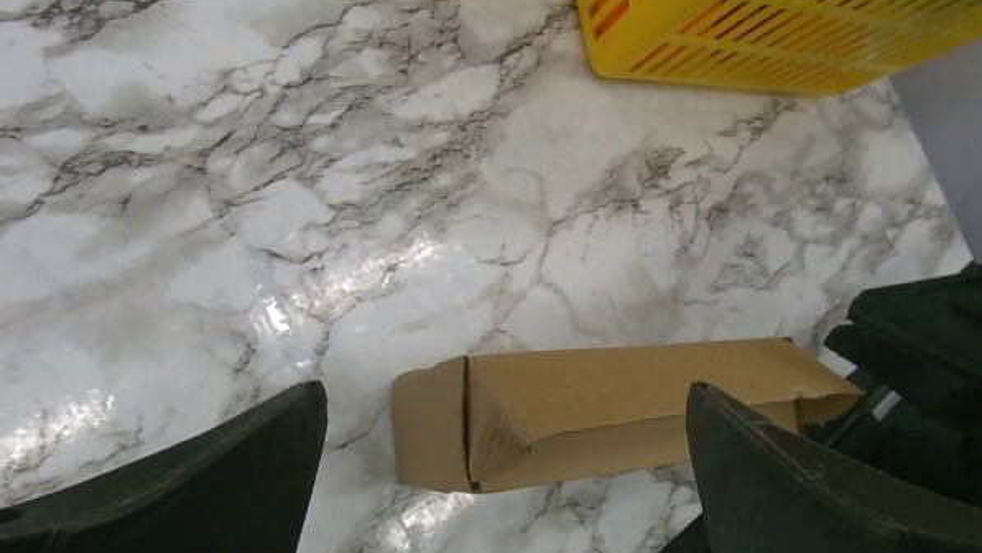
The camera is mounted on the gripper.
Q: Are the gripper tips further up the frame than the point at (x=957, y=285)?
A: No.
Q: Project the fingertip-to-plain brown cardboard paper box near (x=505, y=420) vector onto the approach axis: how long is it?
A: For the fingertips to be even with the plain brown cardboard paper box, the arm must advance 3.1 centimetres.
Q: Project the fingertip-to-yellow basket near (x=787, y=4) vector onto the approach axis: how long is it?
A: For the fingertips to be even with the yellow basket, the arm must advance 27.1 centimetres.
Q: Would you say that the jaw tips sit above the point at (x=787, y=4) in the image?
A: No.
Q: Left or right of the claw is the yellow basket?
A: The yellow basket lies to the gripper's right.
